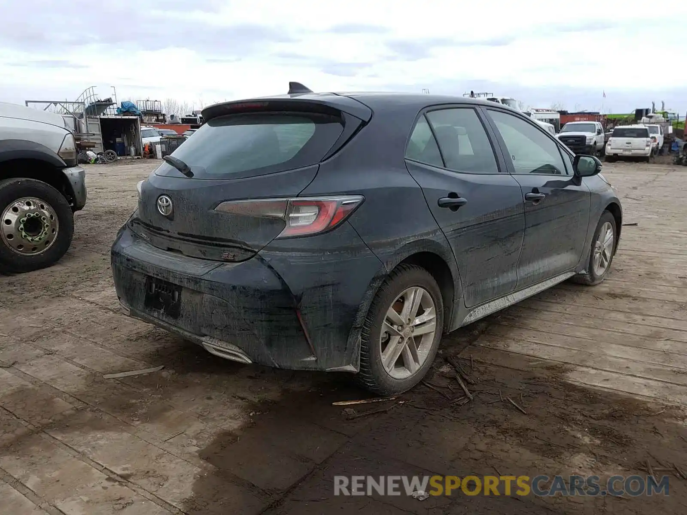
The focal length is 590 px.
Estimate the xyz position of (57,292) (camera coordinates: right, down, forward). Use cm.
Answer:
(-256, 31, 525)

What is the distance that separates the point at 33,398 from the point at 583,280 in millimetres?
4409

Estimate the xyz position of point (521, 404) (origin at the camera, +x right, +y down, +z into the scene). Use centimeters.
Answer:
(96, 80, 317)

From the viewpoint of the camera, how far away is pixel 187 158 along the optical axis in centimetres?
335

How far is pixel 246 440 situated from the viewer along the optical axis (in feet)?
9.26

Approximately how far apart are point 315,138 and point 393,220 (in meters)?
0.58

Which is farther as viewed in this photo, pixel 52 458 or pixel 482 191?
pixel 482 191

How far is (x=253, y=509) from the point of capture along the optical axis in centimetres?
234

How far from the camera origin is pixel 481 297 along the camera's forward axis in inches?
147

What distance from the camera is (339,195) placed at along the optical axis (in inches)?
111

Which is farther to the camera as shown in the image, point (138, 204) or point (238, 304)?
point (138, 204)

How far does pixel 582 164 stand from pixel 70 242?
5080mm

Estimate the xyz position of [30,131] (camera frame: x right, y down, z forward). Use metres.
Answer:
(-3.14, -1.26, 5.86)

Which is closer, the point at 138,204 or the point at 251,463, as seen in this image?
the point at 251,463

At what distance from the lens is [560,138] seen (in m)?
26.9

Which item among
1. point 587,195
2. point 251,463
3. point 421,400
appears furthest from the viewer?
point 587,195

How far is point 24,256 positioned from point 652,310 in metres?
5.74

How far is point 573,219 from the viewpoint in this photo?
15.0 feet

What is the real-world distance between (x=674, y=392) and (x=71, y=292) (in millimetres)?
4748

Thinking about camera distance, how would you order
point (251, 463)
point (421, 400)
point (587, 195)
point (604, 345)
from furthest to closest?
point (587, 195)
point (604, 345)
point (421, 400)
point (251, 463)

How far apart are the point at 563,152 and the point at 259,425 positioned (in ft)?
10.9

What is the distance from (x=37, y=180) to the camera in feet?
19.2

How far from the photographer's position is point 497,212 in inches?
145
